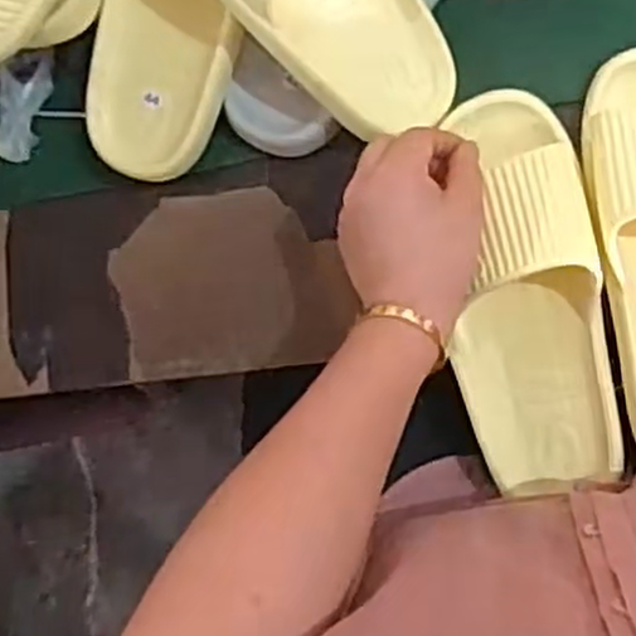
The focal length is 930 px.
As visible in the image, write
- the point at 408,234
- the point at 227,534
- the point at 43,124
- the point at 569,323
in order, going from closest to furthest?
the point at 227,534, the point at 408,234, the point at 569,323, the point at 43,124

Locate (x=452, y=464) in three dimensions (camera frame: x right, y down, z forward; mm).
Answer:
(86, 91, 584)

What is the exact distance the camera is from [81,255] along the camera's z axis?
24.85 inches

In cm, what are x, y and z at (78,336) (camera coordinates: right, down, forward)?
(-15.5, 1.1, 63.2)

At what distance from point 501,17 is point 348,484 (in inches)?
12.31

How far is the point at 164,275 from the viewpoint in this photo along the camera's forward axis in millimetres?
611

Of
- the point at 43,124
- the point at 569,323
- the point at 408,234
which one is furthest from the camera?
the point at 43,124

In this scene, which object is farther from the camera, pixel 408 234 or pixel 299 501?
pixel 408 234

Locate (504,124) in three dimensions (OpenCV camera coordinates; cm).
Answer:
(11.1, -11.6, 53.8)

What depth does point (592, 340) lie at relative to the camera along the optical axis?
52.9 centimetres

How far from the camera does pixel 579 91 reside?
554mm

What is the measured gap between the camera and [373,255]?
0.48 metres

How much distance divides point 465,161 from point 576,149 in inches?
3.41

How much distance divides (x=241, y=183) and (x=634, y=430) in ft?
0.94

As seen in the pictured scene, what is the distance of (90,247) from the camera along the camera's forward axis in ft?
2.06

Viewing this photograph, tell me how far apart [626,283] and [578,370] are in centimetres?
5.9

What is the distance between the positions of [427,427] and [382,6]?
26.1 centimetres

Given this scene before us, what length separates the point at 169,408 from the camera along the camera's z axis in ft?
3.85

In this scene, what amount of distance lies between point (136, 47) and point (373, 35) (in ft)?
0.49

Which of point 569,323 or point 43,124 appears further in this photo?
point 43,124

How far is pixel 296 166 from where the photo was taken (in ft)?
1.93

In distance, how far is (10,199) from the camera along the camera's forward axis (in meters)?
0.64
